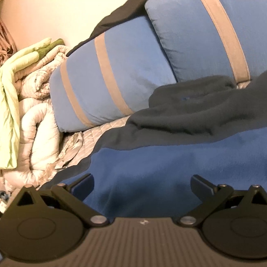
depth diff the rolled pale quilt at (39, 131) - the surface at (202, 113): 14.7 in
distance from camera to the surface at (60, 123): 25.7 in
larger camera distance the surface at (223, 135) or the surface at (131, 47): the surface at (131, 47)
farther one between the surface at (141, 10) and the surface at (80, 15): the surface at (80, 15)
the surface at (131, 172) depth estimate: 9.8 in
